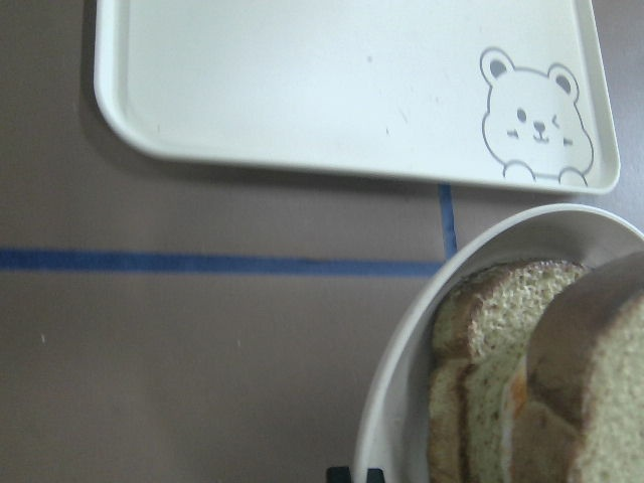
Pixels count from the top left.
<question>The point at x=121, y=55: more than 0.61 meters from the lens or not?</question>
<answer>no</answer>
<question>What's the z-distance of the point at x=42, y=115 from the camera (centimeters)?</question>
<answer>23.3</answer>
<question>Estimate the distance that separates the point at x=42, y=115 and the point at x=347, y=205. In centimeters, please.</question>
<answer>17.0</answer>
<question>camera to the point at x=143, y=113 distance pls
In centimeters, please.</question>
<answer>24.8</answer>
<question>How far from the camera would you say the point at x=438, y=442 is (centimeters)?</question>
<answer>17.3</answer>
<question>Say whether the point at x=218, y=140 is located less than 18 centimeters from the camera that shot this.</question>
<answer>no</answer>
